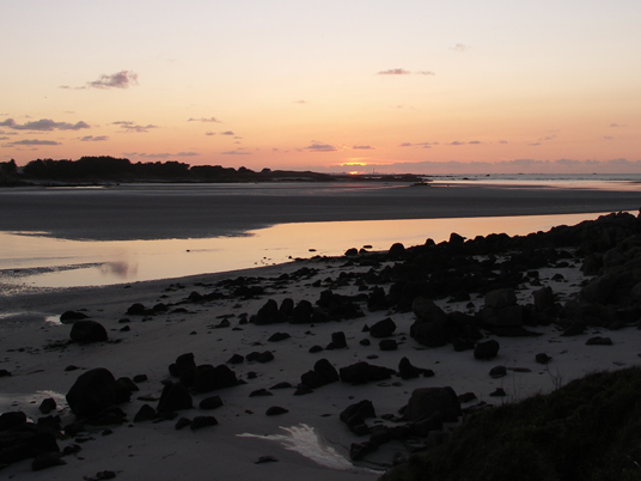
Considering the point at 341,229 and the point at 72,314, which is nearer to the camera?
the point at 72,314

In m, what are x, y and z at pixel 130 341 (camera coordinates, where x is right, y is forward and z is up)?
(-3.12, 10.70, -1.67)

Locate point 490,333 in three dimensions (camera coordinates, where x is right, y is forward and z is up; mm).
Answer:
(2542, 9332, -1383)

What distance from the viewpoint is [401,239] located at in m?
27.0

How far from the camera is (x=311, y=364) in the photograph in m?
8.77

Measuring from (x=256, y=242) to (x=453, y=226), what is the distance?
38.6 feet

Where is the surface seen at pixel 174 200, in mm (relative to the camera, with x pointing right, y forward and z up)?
(-12297, 54347, 3372)

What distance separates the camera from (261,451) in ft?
19.6

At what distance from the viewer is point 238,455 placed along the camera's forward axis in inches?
233

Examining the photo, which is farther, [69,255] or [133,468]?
[69,255]

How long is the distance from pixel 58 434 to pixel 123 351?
351 cm

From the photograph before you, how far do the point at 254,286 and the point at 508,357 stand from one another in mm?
7792

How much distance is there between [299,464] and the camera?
5.63m

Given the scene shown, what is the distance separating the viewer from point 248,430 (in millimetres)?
6541

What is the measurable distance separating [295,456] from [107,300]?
31.3ft

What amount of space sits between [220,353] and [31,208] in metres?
38.2

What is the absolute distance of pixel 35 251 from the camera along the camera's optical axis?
22.7 m

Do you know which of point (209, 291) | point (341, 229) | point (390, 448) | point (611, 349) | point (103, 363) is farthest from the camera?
point (341, 229)

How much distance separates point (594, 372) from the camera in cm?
543

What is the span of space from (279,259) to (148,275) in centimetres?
474

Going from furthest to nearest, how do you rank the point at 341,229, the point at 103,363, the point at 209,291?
1. the point at 341,229
2. the point at 209,291
3. the point at 103,363

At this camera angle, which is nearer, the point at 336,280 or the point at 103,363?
the point at 103,363

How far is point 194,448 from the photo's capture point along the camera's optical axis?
613 centimetres
